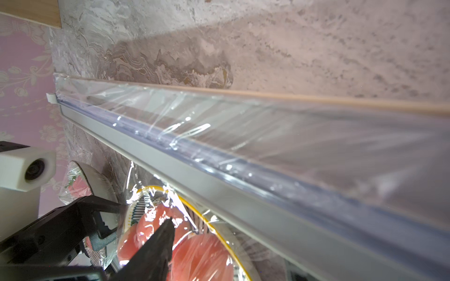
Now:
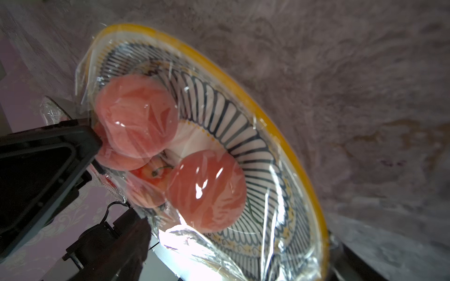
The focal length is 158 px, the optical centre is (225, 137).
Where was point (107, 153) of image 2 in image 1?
moved
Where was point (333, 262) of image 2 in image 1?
on the gripper
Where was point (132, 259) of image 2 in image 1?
on the gripper
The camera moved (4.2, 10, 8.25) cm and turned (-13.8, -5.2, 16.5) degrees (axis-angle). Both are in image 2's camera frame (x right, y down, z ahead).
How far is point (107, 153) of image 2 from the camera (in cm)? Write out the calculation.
Same point in image 1: it moved, so can't triangulate
Estimated depth ≈ 11.1 cm
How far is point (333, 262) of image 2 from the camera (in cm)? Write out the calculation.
Same point in image 1: it moves with the camera, so can't triangulate
Estimated depth ≈ 6.9 cm
